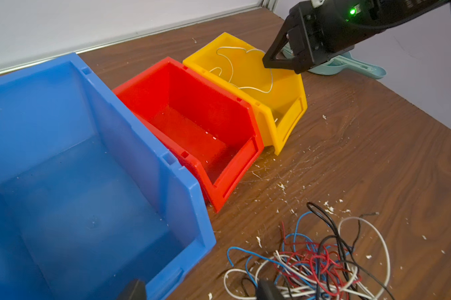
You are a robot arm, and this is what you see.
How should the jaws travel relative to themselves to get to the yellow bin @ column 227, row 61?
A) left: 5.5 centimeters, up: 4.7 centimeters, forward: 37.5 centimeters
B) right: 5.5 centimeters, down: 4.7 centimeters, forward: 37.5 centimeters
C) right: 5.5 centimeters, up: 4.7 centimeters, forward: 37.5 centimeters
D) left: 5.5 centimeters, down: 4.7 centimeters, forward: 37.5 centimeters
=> C
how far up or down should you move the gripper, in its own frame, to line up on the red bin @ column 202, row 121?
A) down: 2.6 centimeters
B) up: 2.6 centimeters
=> A
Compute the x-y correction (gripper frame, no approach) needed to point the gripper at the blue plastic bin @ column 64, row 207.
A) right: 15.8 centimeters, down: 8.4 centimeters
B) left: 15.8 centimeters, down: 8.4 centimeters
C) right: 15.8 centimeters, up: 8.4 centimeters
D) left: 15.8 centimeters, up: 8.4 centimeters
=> B
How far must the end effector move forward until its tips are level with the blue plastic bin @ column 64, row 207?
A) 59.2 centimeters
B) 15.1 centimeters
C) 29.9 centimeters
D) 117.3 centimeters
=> B
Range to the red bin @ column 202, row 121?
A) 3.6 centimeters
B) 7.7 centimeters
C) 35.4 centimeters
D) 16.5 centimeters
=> C
